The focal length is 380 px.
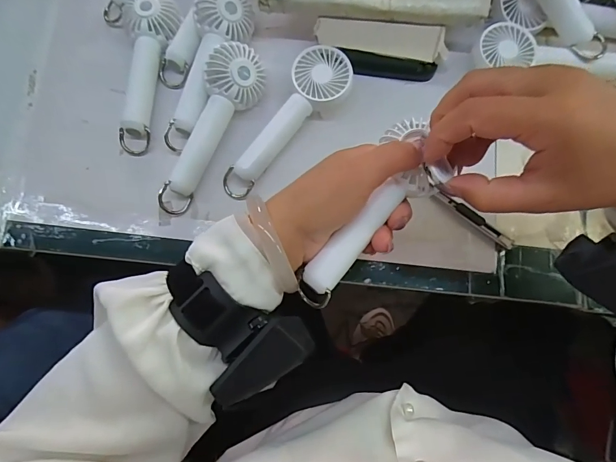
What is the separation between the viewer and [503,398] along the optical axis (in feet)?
1.572

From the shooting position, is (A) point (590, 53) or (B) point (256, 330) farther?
(A) point (590, 53)

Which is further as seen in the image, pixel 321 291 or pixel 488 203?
pixel 321 291

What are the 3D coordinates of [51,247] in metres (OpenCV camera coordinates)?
(-0.234, 0.015, 0.349)

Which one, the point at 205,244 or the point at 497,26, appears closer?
the point at 205,244

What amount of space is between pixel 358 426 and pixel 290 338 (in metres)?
0.072

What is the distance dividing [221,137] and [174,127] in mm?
46

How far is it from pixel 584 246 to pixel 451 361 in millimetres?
308

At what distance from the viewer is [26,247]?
0.349 meters

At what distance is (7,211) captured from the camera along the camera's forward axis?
0.357m

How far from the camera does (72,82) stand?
385mm

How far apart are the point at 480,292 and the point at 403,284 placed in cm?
6.9

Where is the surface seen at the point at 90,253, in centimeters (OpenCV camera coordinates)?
(-20.2, 2.1, 35.5)

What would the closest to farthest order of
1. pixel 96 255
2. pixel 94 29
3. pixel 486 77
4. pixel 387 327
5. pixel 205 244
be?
pixel 486 77, pixel 205 244, pixel 96 255, pixel 94 29, pixel 387 327

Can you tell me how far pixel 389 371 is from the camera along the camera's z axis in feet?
1.689

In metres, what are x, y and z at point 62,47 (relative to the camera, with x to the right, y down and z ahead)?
(-0.255, -0.191, 0.397)

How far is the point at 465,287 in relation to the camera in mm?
347

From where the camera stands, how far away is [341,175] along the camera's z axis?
0.236 m

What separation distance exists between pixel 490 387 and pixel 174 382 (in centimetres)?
41.6

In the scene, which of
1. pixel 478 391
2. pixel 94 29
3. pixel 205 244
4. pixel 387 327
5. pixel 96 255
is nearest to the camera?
pixel 205 244

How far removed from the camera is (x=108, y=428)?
0.729 feet

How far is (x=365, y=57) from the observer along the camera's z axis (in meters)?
0.366

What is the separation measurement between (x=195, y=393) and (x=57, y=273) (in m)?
0.878
